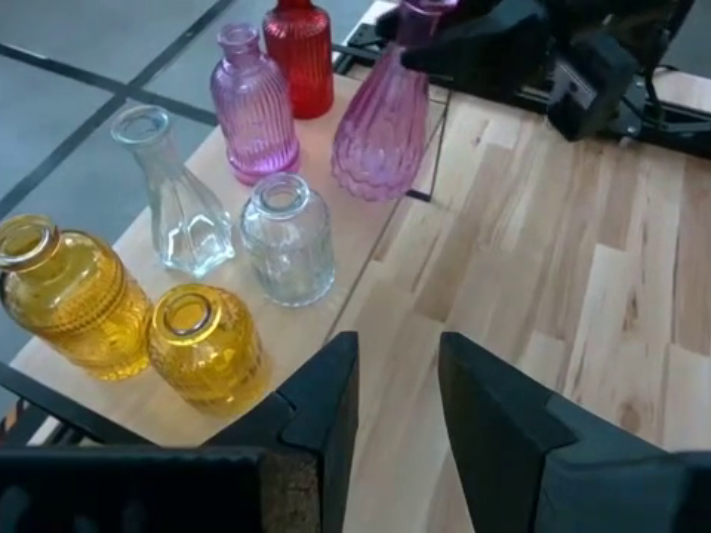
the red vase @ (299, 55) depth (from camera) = 0.427 metres
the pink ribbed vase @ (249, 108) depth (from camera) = 0.366 metres
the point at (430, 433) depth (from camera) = 0.454 metres
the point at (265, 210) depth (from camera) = 0.300 metres
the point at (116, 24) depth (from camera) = 2.314 metres
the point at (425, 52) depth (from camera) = 0.276 metres
